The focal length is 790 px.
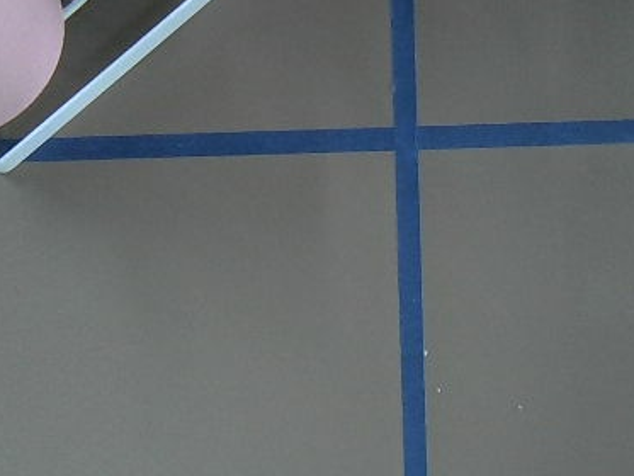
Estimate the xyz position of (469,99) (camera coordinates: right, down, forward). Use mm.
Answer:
(64, -58, 334)

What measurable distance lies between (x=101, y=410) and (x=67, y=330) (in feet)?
0.12

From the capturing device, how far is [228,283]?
0.34 meters

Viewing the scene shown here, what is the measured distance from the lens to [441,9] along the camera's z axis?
336 millimetres

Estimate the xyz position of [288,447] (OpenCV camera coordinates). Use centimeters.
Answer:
(-1.2, 8.9, 33.3)

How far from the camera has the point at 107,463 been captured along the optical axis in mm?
335

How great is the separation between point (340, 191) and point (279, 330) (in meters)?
0.06

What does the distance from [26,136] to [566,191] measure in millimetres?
223

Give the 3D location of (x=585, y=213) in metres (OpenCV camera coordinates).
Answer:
(0.113, -0.010, 0.331)

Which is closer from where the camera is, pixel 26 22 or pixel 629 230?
pixel 26 22

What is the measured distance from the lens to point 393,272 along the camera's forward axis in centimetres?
33.3

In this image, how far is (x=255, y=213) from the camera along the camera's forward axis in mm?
336

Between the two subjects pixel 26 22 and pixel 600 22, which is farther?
pixel 600 22

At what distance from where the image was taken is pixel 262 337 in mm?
334

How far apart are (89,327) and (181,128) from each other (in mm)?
93

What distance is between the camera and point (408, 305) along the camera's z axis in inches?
13.11

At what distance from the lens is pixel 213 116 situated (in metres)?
0.34

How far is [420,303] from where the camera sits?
0.33m

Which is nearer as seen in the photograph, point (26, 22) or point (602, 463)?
point (26, 22)

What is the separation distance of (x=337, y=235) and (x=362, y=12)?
93mm
